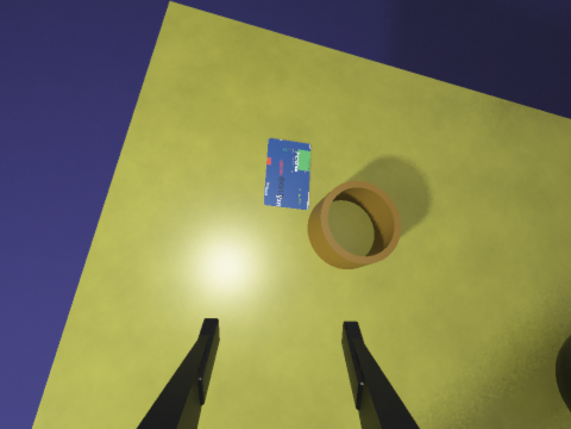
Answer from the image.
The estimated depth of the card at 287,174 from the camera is 18 inches.
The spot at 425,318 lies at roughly 17 inches from the camera.
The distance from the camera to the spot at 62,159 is 48 inches.
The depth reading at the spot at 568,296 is 20 inches.
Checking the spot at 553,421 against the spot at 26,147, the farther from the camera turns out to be the spot at 26,147.
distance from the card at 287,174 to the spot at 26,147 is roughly 46 inches
